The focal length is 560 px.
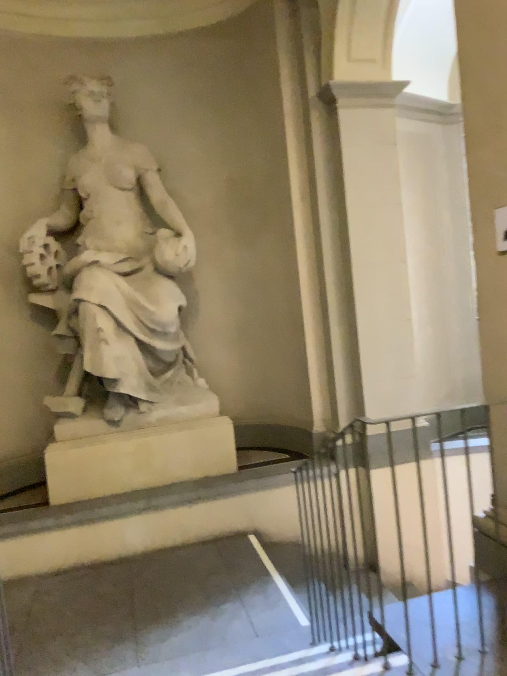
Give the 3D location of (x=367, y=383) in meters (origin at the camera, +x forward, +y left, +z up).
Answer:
(4.95, -0.99, -0.41)

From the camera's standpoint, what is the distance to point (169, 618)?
3604 mm

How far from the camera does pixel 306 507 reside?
3049mm

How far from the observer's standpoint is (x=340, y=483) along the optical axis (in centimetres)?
244

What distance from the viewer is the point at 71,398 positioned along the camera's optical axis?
4.70 meters

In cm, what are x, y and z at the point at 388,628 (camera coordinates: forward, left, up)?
(245, -58, -128)

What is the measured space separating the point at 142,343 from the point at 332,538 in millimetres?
2663

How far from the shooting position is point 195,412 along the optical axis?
492 centimetres

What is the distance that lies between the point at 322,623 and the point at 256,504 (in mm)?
1705

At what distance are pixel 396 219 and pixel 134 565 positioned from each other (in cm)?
361

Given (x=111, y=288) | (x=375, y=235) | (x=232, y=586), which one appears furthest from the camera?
(x=375, y=235)

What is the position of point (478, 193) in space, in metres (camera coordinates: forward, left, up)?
(2.75, -1.10, 0.70)

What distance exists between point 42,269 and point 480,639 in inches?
157

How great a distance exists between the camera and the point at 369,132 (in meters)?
4.81

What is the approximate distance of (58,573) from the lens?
14.4 feet

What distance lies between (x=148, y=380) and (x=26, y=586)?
181 centimetres

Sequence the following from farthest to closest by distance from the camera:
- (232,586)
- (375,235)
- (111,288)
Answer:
(375,235) > (111,288) > (232,586)

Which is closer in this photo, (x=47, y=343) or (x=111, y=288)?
(x=111, y=288)

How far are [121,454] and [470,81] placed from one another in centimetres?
365

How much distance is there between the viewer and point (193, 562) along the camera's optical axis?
14.3 ft

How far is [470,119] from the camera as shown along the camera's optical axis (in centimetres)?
275

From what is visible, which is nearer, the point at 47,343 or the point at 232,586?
the point at 232,586
